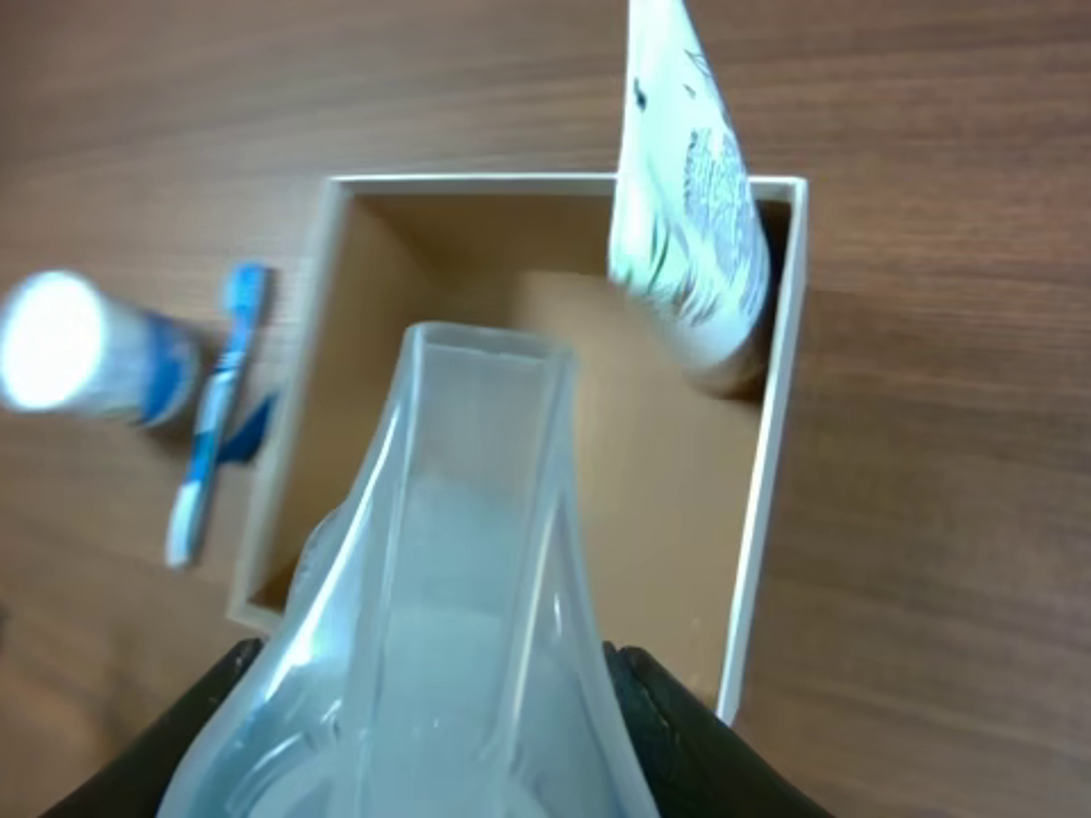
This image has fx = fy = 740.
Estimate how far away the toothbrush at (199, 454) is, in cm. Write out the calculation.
Physical size ≈ 18.7 cm
Edge pixels: (170, 564), (252, 263)
Size in pixels = √((252 - 170)² + (564 - 263)²) = 312 px
Depth = focal length · physical size / size in pixels = 740 · 18.7 / 312 = 44.4 cm
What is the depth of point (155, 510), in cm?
45.5
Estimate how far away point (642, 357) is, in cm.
34.6
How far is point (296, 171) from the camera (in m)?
0.458
